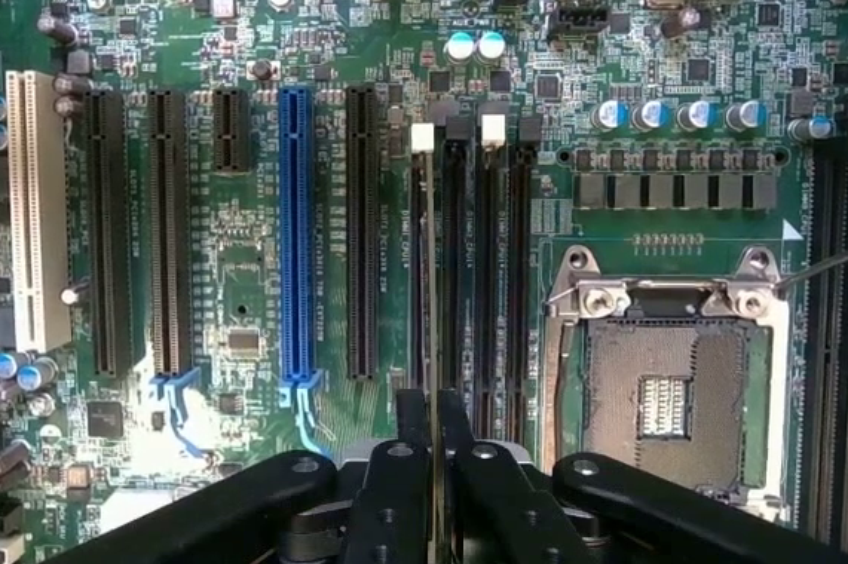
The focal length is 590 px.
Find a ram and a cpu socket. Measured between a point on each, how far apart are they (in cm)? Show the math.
Ram: at (422, 312), depth ~ 18.6 cm
Cpu socket: at (663, 388), depth ~ 18.3 cm
Gap in the image plane ~ 8.0 cm
Depth gap = 18.6 - 18.3 = 0.3 cm
Total distance = sqrt(gap in the image plane**2 + depth gap**2) = sqrt(8.0**2 + 0.3**2) = 8.0 cm
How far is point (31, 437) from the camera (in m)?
0.20
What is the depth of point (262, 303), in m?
0.19
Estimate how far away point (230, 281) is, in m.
0.19
